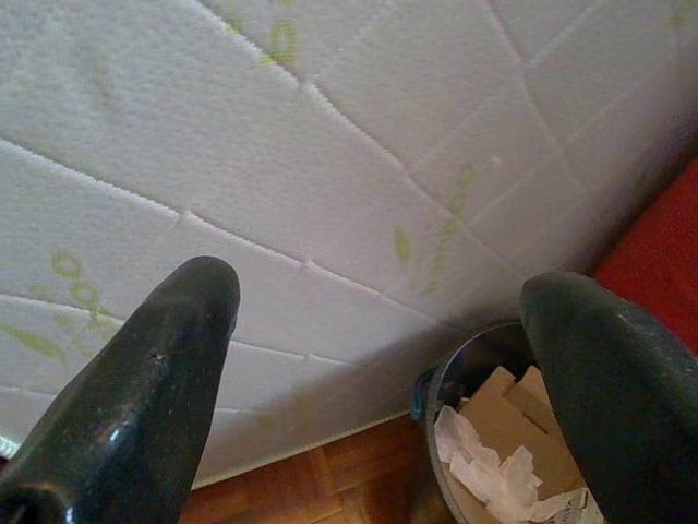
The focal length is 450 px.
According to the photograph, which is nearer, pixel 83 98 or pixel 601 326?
pixel 601 326

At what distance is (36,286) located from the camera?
0.282 m

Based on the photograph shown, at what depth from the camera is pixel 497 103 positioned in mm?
303

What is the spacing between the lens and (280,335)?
423 millimetres

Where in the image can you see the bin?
(458, 366)

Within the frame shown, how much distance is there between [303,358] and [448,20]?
1.134 ft

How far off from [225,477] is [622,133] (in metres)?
0.639

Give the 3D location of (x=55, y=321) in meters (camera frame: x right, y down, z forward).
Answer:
(-0.207, 0.043, 0.310)

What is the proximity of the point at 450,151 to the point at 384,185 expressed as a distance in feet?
0.179

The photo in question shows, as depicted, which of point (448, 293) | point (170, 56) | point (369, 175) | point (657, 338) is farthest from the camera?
point (448, 293)

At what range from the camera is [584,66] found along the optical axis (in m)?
0.307

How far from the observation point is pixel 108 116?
0.721 ft

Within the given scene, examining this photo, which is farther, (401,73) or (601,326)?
(401,73)

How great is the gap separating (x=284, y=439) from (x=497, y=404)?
0.299m

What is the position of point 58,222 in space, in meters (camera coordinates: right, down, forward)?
(-0.167, -0.023, 0.253)

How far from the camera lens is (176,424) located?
66 millimetres

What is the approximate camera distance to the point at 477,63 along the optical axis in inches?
10.74

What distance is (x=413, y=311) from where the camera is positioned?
483 millimetres
